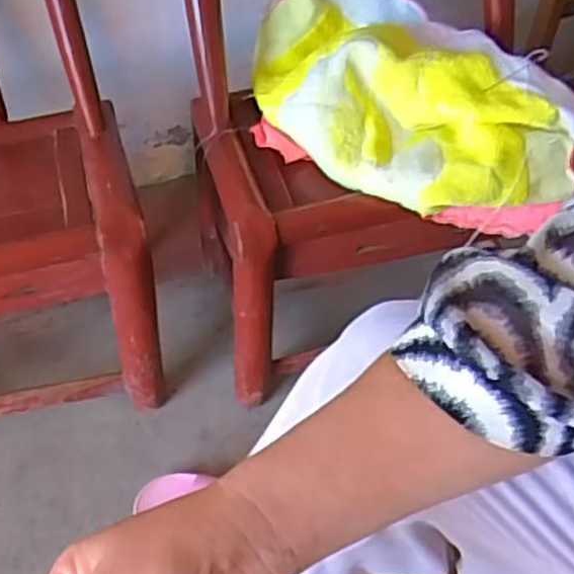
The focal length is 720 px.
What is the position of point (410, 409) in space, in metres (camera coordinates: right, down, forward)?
(0.055, 0.057, 0.343)

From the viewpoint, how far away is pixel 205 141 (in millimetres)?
806

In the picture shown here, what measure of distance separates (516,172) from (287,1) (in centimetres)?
31.7

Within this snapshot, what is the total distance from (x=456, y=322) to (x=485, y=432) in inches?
2.04

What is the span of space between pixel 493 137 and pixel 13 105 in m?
0.627

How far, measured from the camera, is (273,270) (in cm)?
75.6

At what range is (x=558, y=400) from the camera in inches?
13.11

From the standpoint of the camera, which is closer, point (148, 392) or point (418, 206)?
point (418, 206)

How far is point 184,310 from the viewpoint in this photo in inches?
41.08

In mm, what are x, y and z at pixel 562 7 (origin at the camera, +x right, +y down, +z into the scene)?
(374, -389, 1089)

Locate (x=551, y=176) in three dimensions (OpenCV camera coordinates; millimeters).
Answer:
(244, -104, 736)

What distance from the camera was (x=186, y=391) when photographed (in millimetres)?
929

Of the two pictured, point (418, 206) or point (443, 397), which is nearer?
point (443, 397)

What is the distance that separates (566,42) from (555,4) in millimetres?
71

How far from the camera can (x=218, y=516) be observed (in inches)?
12.24

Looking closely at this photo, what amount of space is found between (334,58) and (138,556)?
0.596 metres

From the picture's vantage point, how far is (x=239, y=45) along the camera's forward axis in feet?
3.598

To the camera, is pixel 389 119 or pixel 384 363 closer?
pixel 384 363

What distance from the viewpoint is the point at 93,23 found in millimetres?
934

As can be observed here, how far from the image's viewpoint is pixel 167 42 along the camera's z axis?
98.8cm

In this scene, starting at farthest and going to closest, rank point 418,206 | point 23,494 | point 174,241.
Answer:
point 174,241 → point 23,494 → point 418,206

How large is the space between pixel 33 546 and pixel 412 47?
0.686 meters

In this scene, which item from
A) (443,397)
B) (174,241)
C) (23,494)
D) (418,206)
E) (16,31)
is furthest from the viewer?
(174,241)
